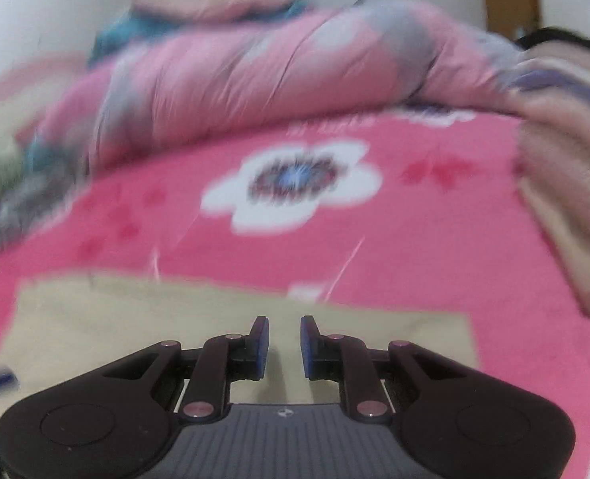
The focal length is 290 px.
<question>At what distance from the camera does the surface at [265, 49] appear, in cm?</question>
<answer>50.0 cm.</answer>
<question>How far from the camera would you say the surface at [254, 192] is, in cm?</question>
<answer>39.7 cm.</answer>
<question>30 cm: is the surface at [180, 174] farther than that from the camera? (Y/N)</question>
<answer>Y.</answer>
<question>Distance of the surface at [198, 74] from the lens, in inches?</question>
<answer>19.3 in.</answer>
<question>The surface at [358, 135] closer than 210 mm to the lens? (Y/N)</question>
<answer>N.</answer>
